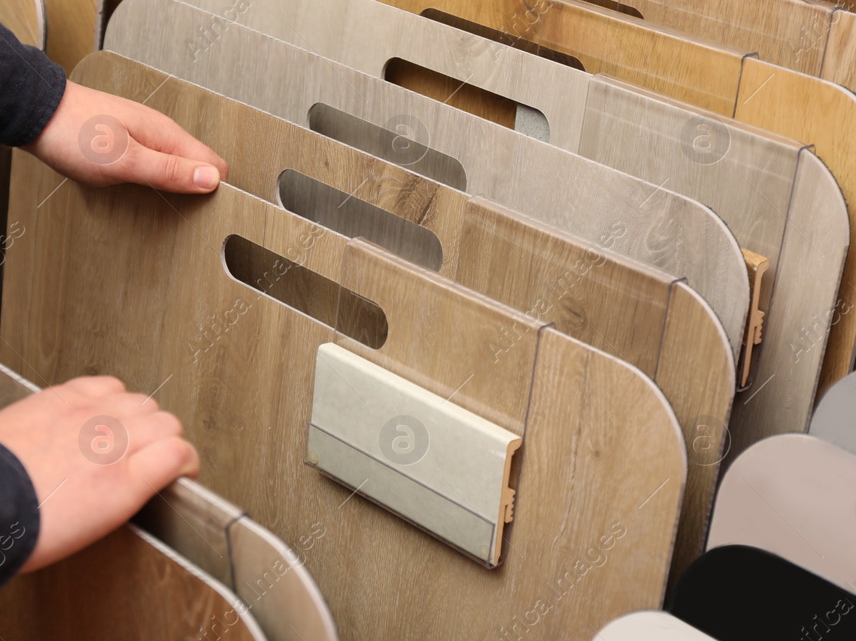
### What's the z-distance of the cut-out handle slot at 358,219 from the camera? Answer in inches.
36.9 in

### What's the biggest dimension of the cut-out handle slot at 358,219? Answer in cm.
9.6 cm

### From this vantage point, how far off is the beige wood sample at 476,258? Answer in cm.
86.6 cm

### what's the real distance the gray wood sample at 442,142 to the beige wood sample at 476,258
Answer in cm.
8.2 cm

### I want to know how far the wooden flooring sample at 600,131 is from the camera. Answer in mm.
900 mm

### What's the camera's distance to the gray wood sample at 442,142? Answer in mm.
918 mm

